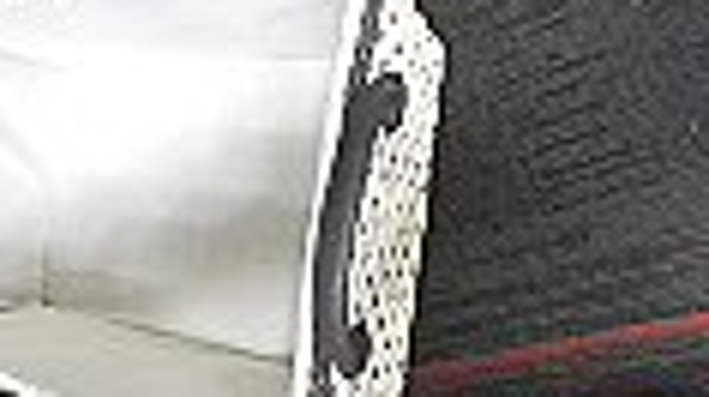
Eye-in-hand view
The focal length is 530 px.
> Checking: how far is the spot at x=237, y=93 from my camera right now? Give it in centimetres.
Approximately 44.7 cm.
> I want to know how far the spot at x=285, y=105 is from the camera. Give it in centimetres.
Approximately 42.9 cm.
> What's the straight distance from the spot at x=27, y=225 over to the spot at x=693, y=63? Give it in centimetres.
Approximately 56.5 cm.
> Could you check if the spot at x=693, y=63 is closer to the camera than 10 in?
Nope.
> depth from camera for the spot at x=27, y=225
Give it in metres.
Approximately 0.488 m.
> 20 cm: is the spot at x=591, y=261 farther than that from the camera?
Yep.
